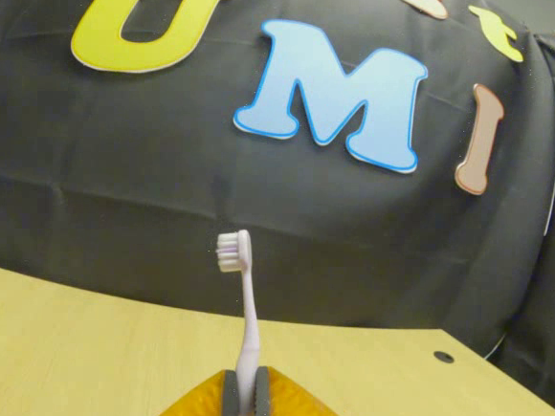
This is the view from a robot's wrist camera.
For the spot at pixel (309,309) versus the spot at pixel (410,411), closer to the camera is the spot at pixel (410,411).
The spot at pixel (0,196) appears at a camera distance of 42 cm.
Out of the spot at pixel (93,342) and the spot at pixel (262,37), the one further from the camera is the spot at pixel (262,37).
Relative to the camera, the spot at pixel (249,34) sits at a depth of 53 cm.
